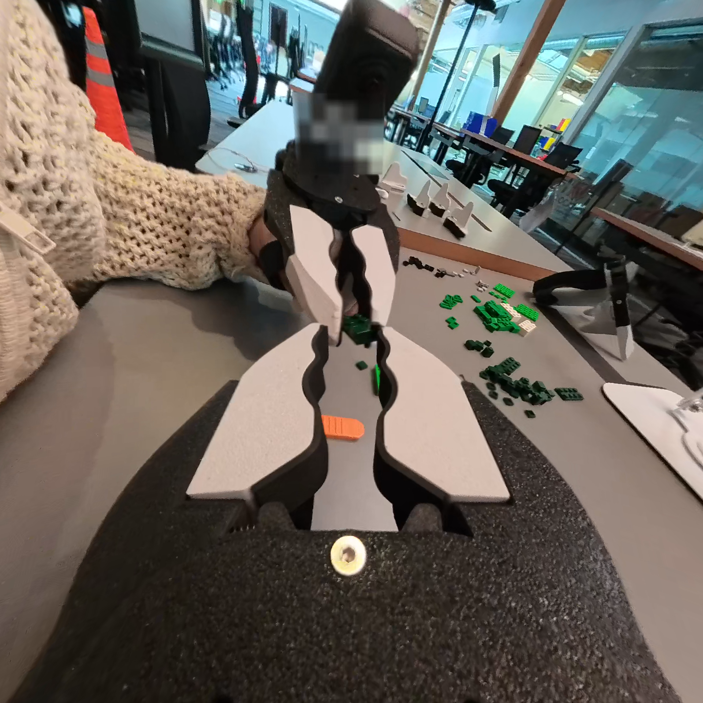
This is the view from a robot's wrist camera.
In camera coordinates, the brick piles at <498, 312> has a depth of 0.4m.
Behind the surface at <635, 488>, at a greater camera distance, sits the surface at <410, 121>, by 4.6m.
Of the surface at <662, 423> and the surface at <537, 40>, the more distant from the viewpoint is the surface at <537, 40>.
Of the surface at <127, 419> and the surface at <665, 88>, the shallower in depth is the surface at <127, 419>.
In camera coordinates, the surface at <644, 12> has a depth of 3.5m.
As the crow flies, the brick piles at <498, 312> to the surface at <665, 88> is 5.6m.
